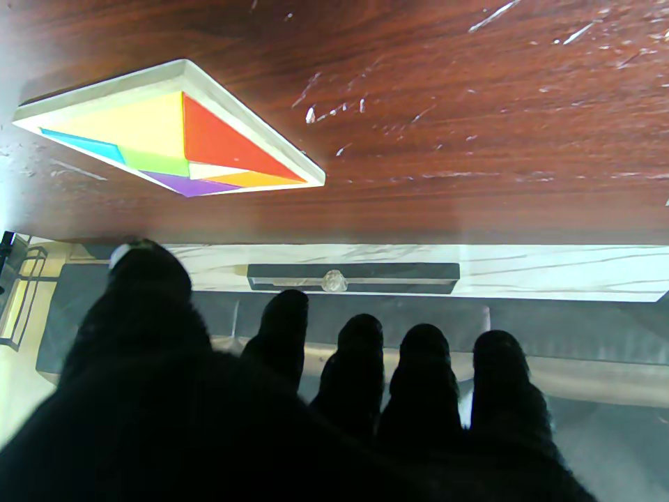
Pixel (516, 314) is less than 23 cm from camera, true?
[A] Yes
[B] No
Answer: [B]
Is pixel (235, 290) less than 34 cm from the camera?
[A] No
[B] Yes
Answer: [A]
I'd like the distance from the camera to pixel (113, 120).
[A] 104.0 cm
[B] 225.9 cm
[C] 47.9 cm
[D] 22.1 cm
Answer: [D]
